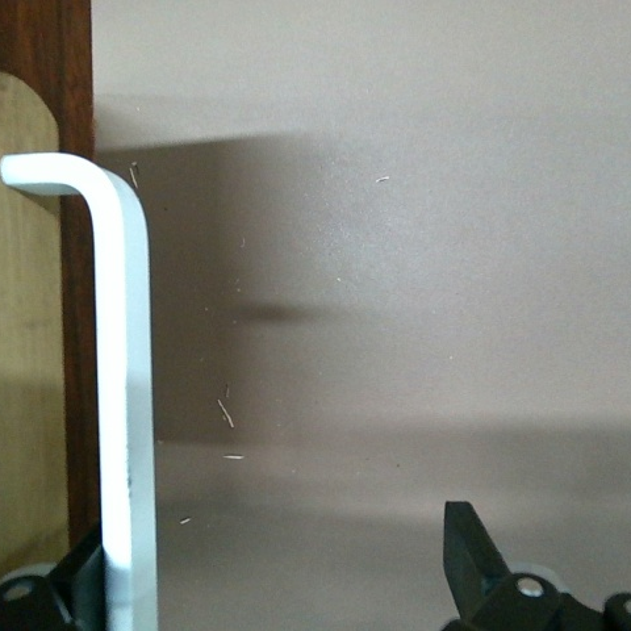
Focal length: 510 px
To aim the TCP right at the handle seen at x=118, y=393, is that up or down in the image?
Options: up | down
up
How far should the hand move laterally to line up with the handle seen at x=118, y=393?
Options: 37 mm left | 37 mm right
37 mm left
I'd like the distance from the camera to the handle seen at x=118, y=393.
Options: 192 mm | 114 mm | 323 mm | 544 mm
114 mm
